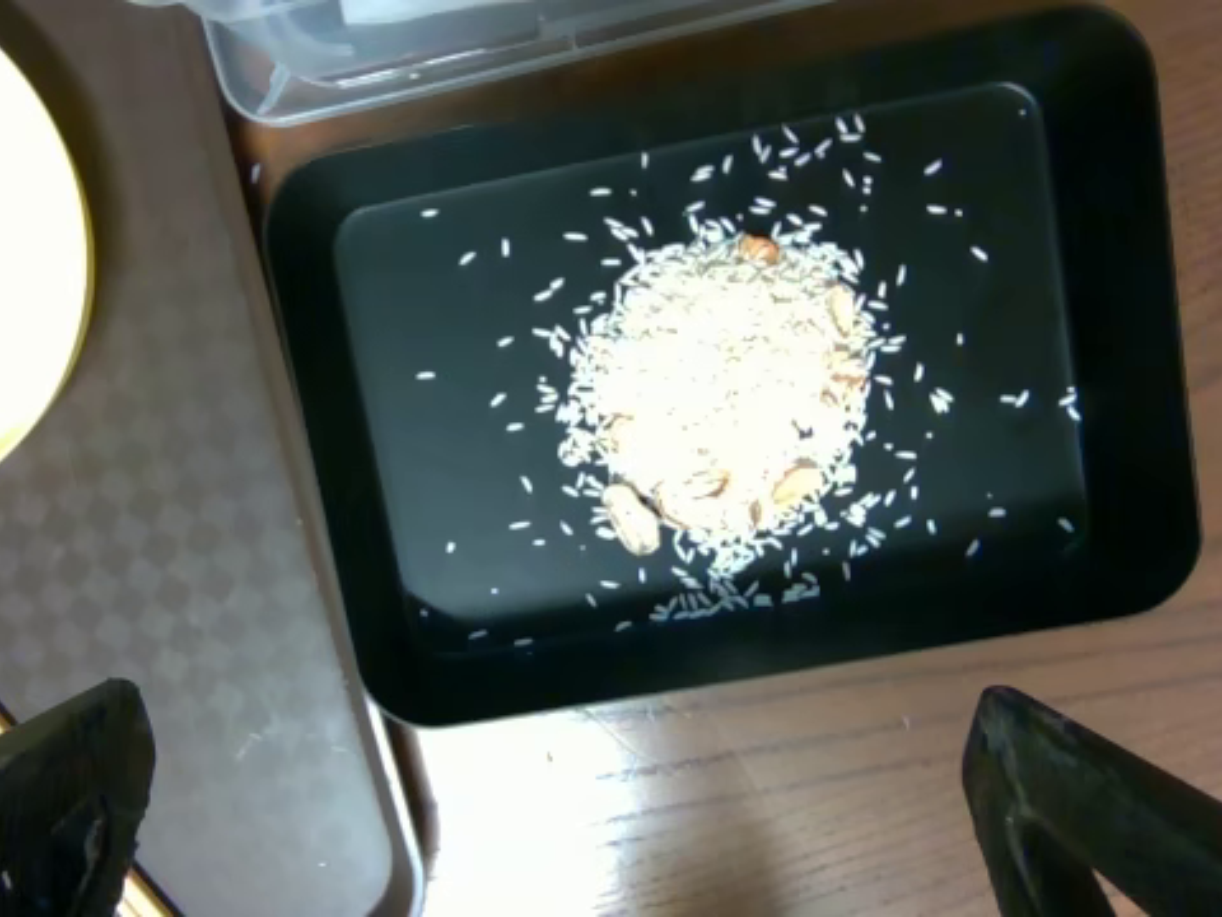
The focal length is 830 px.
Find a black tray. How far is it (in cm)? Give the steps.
Position in the image: (1017, 100)
Edges: (313, 461), (1174, 297)
Span in the image = sqrt((1174 - 313)^2 + (461 - 297)^2) = 876 px
Real span: about 27.9 cm
Distance from the camera = focal length * real span / span in the image = 830 * 27.9 / 876 = 26.4 cm
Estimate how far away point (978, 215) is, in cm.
28.2
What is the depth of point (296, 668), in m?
0.310
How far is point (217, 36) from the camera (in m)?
0.278
